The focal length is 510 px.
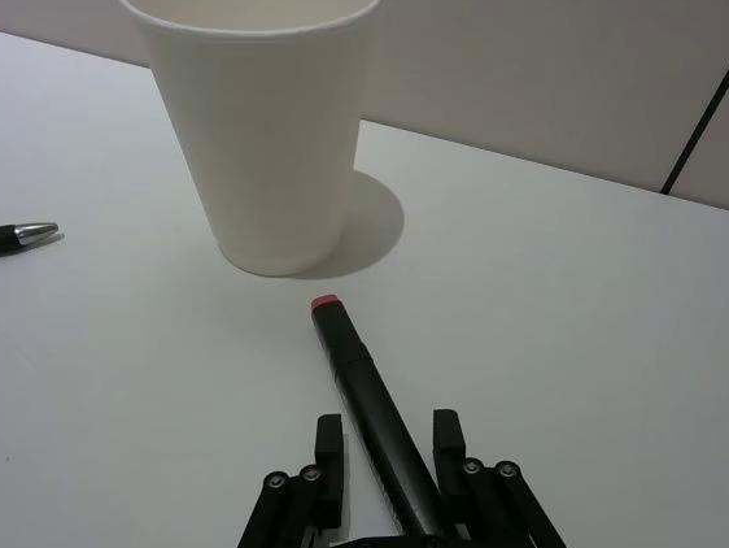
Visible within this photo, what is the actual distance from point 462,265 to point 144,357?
149 mm

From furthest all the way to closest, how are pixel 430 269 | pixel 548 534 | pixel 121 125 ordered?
pixel 121 125 → pixel 430 269 → pixel 548 534

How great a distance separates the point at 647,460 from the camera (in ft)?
0.61

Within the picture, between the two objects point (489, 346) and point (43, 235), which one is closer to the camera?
point (489, 346)

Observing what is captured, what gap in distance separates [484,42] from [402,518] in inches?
9.67

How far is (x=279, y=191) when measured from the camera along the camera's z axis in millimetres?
205

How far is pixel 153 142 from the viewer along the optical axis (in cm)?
31.5

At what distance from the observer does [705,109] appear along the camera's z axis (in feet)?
0.86

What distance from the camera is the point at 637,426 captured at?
0.19 meters

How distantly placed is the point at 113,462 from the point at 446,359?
13.3cm

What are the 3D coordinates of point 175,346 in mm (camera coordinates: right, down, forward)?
(-80, 30, 216)

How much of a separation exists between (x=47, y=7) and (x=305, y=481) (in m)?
0.41

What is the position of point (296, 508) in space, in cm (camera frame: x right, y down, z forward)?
(-1.9, 6.4, 13.8)

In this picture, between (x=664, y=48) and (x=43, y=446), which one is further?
(x=664, y=48)

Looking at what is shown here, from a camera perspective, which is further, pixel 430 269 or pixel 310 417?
pixel 430 269

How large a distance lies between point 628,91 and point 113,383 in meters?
0.29

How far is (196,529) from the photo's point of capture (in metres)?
0.17

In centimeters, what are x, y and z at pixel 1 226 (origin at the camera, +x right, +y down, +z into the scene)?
(-17.0, -2.2, 24.2)

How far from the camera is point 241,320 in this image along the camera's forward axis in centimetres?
22.6

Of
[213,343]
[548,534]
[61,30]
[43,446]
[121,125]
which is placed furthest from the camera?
[61,30]

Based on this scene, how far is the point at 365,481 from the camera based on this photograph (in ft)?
0.58

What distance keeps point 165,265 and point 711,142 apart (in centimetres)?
29.3

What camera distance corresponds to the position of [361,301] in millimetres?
234
